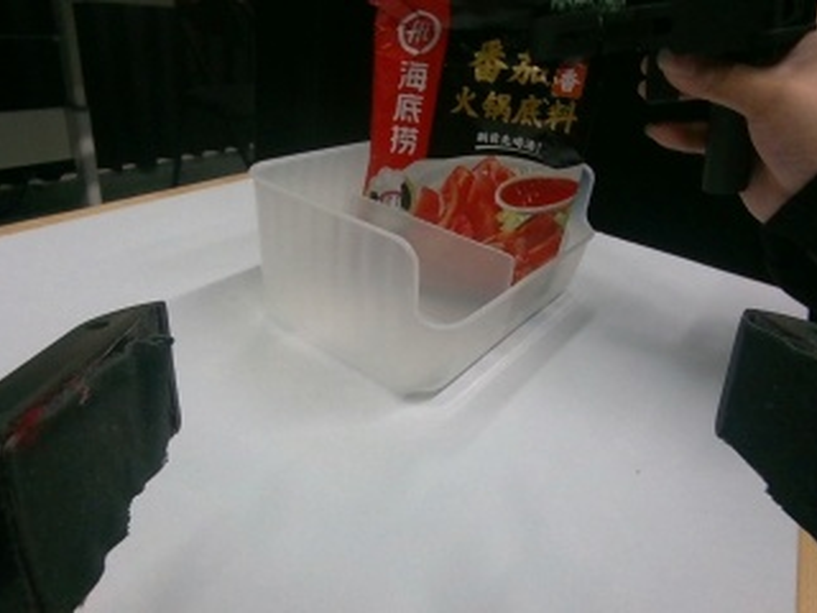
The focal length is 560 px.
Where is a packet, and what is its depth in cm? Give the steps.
Position in the image: (476, 131)
Edges: (371, 141), (585, 141)
Size in pixels = 585 - 371 = 214 px
Physical size: about 13.7 cm
Depth = focal length * physical size / size in pixels = 560 * 13.7 / 214 = 35.9 cm
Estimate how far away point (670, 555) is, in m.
0.233
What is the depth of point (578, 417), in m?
0.306
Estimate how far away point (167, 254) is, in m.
0.409
